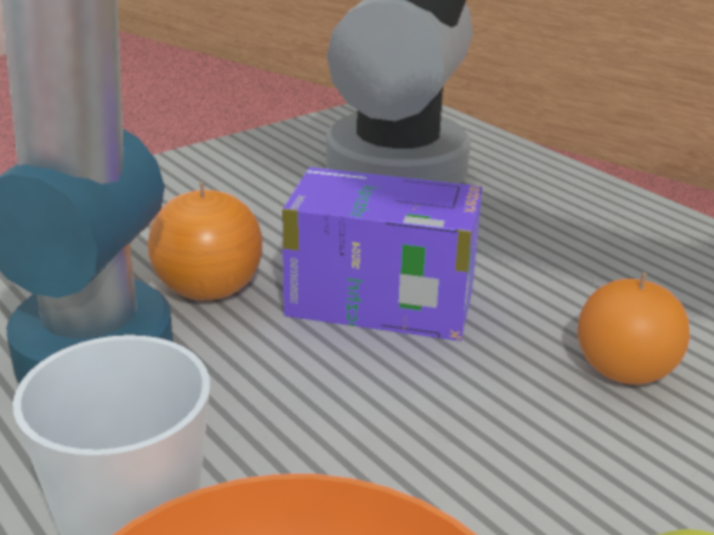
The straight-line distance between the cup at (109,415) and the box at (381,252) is 203 millimetres.
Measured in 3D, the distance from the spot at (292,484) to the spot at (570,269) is 344 millimetres.
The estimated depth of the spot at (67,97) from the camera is 453 millimetres.
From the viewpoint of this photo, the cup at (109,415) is 437 millimetres away.
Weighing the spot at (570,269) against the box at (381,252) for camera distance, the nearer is the box at (381,252).
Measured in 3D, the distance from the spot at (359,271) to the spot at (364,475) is 142 millimetres.
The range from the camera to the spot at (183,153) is 834 millimetres.
